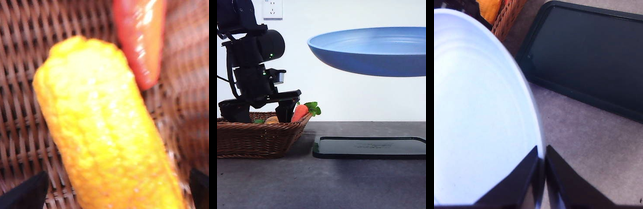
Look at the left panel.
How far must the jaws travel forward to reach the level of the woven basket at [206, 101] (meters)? 0.007 m
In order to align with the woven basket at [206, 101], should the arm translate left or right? right
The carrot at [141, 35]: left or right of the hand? right
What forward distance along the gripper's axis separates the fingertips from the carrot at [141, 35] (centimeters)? 1.7 cm
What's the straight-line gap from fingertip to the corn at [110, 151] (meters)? 0.037 m
